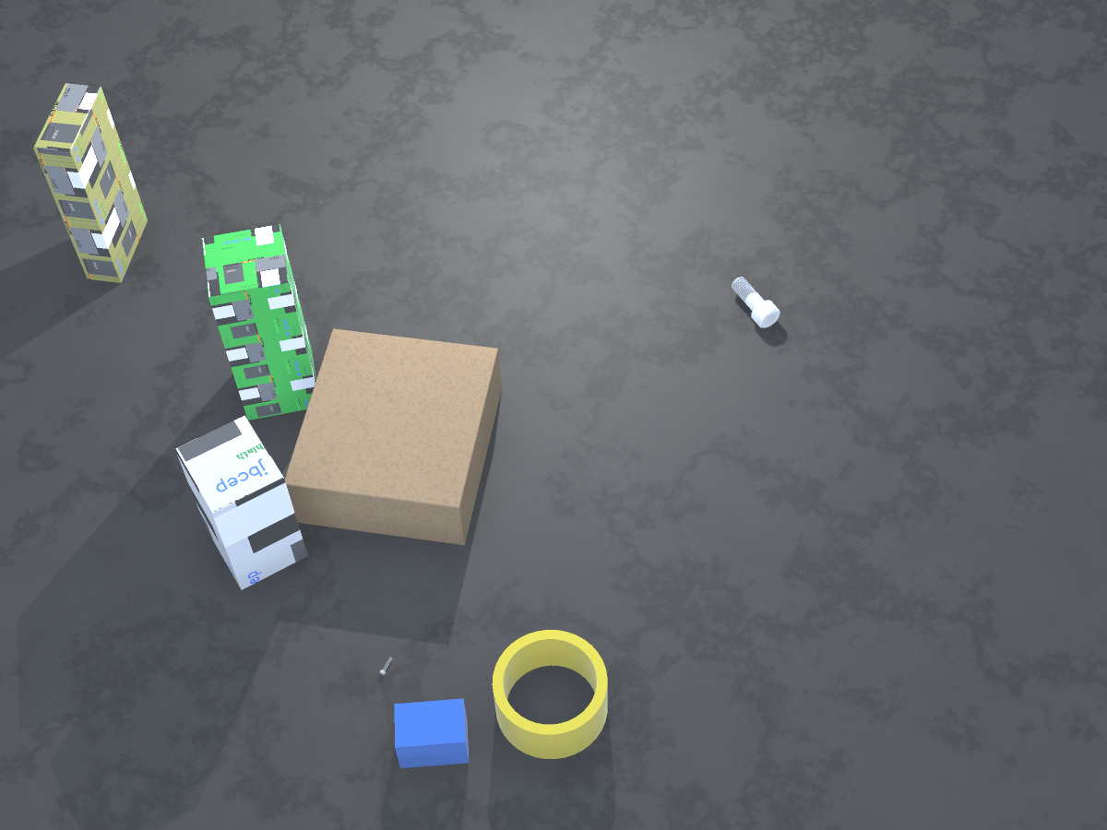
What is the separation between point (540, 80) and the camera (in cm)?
178.0

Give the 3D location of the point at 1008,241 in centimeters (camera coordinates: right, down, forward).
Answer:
(45.8, -17.5, 162.4)

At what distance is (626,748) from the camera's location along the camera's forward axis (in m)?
1.321

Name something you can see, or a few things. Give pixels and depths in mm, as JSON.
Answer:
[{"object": "bolt", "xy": [756, 303], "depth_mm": 1562}]

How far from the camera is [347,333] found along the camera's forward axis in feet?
4.921

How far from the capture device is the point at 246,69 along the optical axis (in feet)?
5.921

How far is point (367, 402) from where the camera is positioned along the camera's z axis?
4.767ft

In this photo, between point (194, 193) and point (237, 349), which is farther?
point (194, 193)

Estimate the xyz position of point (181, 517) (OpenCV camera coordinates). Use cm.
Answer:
(-33.8, 9.3, 146.3)

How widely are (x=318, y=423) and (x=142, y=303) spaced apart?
11.38 inches

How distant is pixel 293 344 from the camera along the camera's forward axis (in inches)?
57.01

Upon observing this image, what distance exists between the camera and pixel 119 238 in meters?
1.609

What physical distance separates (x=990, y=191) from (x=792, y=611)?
544mm

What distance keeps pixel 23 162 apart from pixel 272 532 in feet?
1.995

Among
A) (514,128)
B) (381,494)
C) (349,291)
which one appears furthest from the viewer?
(514,128)

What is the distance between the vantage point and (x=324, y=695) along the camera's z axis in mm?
1356

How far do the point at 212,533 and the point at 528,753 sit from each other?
34.1cm

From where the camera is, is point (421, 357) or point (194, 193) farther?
point (194, 193)
